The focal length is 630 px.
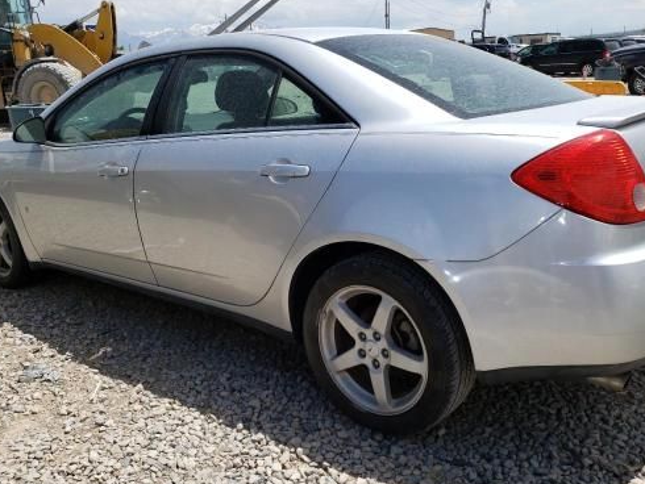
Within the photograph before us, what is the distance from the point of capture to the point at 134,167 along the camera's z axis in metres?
3.06

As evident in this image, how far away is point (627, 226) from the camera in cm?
191

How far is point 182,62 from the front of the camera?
3056 millimetres

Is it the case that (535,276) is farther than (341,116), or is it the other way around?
(341,116)

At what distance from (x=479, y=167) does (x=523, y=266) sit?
0.34 meters

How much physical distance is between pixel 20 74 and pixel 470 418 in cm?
1215

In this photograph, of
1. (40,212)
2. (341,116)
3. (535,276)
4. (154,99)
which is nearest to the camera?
(535,276)

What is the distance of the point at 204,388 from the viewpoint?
2.94m

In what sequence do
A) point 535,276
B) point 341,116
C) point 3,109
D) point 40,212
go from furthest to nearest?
point 3,109 → point 40,212 → point 341,116 → point 535,276

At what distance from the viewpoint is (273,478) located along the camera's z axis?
2.29 meters

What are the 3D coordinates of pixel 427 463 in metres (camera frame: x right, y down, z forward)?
(0.39, 0.82, 2.31)

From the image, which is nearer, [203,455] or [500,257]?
[500,257]

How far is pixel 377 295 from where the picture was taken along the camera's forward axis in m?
2.38

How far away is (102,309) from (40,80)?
9530 mm

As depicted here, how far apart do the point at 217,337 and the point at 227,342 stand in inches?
3.6

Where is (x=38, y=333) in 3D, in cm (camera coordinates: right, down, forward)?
(-161, 52, 364)

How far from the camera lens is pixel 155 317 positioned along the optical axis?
12.3 feet

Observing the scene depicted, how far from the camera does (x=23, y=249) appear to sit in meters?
4.07

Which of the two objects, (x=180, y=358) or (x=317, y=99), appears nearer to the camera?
(x=317, y=99)

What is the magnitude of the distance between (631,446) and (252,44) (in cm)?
224

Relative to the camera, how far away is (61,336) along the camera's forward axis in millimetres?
3584

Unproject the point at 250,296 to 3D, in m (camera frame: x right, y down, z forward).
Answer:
(-0.31, 0.24, 2.75)

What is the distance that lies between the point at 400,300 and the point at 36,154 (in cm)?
254
